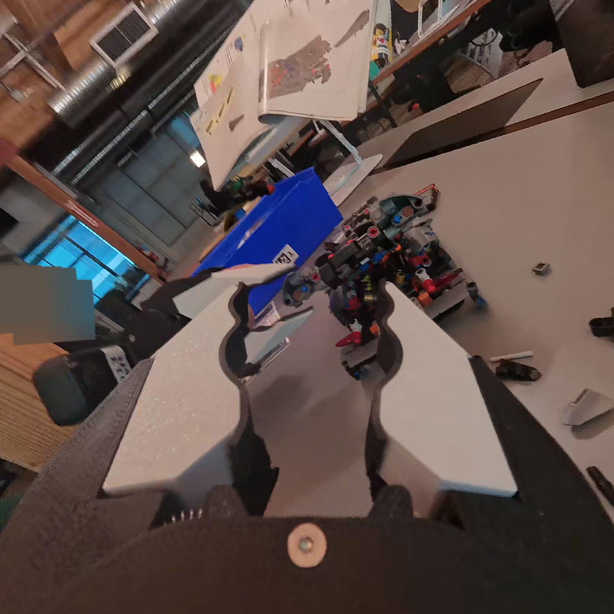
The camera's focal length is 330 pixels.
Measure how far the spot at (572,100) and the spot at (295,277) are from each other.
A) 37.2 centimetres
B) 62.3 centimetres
A
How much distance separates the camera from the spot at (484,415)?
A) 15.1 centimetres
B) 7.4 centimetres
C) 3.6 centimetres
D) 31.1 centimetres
B
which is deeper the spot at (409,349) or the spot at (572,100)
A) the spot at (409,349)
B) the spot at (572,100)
B
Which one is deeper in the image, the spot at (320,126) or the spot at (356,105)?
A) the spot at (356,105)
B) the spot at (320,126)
B
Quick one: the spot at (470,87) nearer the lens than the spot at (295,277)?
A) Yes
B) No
B
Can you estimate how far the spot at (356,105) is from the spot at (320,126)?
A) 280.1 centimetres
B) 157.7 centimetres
A
